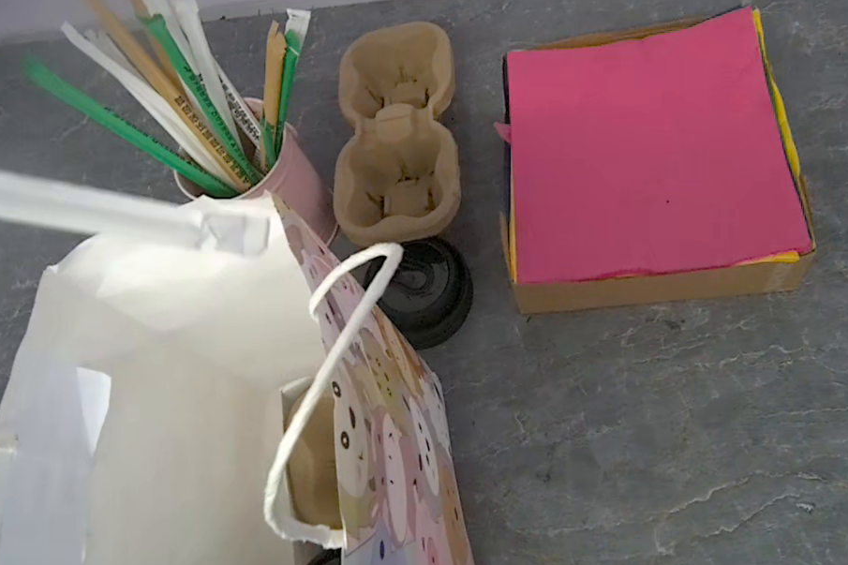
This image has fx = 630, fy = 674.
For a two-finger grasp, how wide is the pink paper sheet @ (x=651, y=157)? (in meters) I'd say 0.198 m.
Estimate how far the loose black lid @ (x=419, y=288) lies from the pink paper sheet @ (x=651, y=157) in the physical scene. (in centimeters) Around 20.3 cm, point to point.
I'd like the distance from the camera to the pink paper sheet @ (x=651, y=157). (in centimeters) Approximately 48.6 cm.
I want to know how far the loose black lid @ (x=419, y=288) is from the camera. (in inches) Somewhere near 19.8 in.
